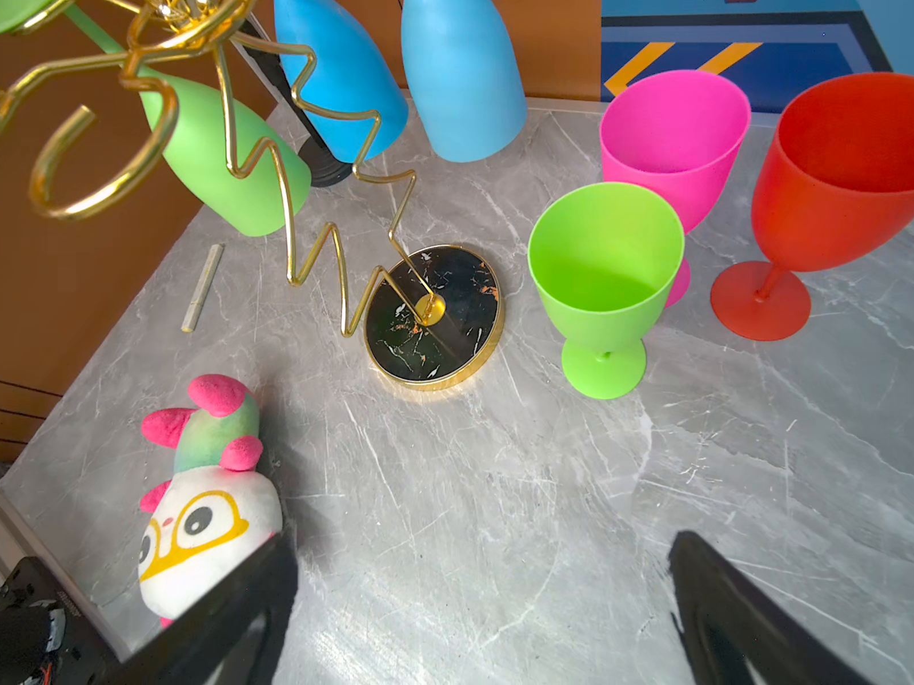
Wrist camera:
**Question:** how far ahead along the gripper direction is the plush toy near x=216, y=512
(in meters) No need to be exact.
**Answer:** Around 0.16 m forward.

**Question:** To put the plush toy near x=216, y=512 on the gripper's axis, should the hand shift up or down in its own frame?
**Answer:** You'd move down.

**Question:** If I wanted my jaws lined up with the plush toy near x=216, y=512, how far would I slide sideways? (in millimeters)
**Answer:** From here, 220 mm to the left.

